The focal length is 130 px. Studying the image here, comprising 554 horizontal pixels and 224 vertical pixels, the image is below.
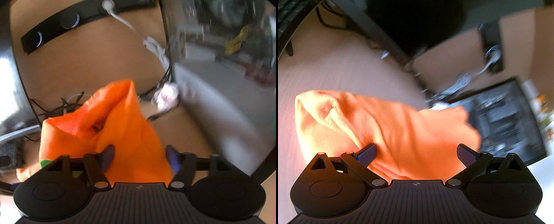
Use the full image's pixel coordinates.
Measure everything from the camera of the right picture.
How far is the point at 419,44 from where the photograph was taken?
0.174 m

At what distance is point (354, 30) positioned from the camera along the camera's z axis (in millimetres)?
233

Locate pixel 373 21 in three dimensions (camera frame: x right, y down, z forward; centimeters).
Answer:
(-5.7, -12.1, 13.2)

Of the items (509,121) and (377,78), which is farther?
(509,121)

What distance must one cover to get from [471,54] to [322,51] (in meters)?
0.449

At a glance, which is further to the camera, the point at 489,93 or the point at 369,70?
the point at 489,93

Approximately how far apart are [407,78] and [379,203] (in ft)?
1.286

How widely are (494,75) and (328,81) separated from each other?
1.965 feet

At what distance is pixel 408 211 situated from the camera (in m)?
0.041

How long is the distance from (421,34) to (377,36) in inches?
2.44

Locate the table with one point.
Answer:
(338, 72)

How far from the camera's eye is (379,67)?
0.965ft

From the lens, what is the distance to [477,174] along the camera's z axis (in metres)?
0.065

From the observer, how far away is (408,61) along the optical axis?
0.197 metres

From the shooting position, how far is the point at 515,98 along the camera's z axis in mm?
394

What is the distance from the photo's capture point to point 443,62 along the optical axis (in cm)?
43.6

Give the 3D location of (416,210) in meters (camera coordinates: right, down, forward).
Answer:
(0.000, 0.041, 0.042)

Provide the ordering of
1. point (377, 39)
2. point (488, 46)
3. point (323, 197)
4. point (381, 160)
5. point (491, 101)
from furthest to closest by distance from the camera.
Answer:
point (491, 101) > point (488, 46) > point (377, 39) > point (381, 160) > point (323, 197)
